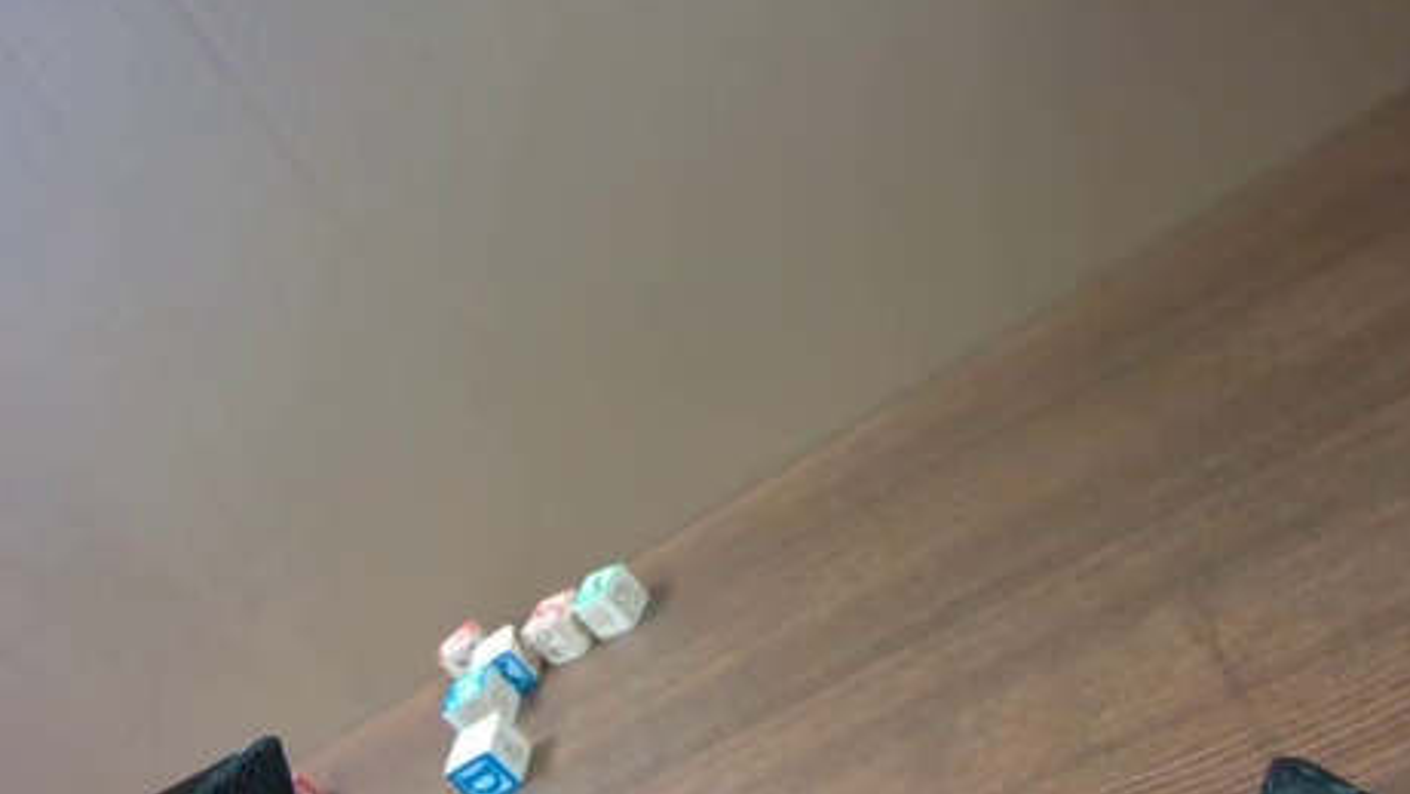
width of the bird-marked cube at (491, 749) (m) = 0.043
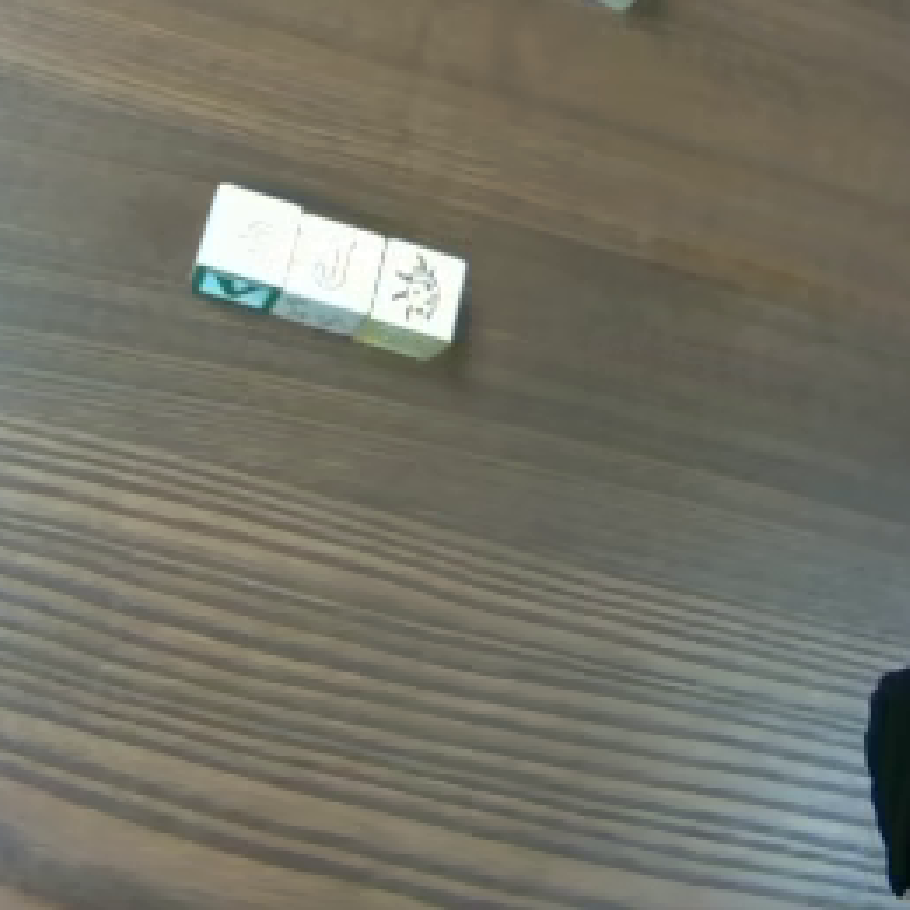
width of the green-faced cube at (246, 243) (m) = 0.029
